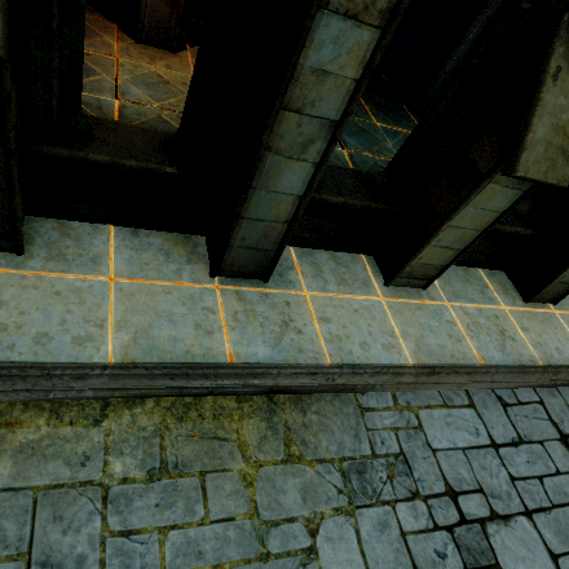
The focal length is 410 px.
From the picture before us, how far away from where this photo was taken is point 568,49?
4081 mm

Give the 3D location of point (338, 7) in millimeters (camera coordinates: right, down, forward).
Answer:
(351, -1937, 3017)

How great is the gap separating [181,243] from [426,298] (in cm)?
340

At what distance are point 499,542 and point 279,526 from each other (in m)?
2.37

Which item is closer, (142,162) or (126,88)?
(142,162)

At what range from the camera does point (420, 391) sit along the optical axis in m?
5.20

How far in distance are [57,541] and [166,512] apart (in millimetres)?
803

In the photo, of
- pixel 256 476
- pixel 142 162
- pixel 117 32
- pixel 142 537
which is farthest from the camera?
pixel 117 32

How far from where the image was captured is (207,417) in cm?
382

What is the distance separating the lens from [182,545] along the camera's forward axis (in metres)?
3.10

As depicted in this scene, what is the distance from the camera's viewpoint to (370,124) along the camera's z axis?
292 inches

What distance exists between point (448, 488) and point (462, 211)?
295cm

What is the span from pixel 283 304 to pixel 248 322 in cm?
55

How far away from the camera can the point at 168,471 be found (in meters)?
3.38

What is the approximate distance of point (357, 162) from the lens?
20.8 ft

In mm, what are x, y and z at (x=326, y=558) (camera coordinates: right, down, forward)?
(335, 2325, 3524)

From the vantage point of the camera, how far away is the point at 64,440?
317cm

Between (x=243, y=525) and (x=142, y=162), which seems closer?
(x=243, y=525)

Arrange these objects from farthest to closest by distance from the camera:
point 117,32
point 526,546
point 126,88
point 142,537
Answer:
point 117,32 → point 126,88 → point 526,546 → point 142,537

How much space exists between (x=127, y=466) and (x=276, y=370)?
169 centimetres

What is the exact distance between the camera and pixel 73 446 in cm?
317

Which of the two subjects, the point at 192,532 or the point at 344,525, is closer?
the point at 192,532

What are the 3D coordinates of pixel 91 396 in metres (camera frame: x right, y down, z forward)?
(-1.72, 0.99, 3.45)
